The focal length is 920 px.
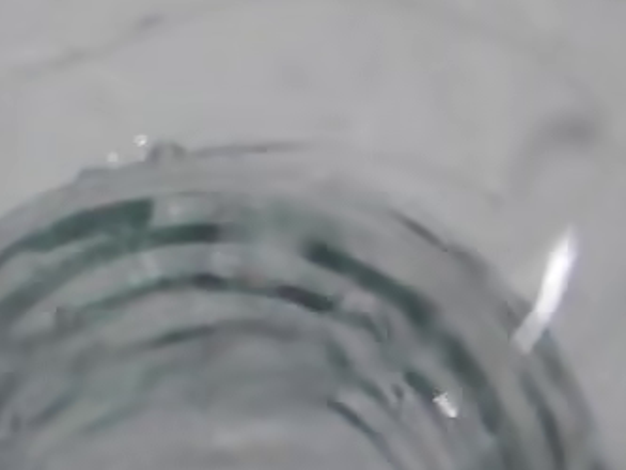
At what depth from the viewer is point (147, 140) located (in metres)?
0.279

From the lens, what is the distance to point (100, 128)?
278 millimetres

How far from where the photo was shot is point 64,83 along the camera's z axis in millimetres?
289

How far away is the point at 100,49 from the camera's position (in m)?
0.305

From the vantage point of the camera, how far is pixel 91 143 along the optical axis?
0.273 m

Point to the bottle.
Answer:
(226, 450)

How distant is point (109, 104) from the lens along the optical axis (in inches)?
11.29

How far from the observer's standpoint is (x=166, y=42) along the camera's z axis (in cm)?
31.3

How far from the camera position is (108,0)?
1.061 ft
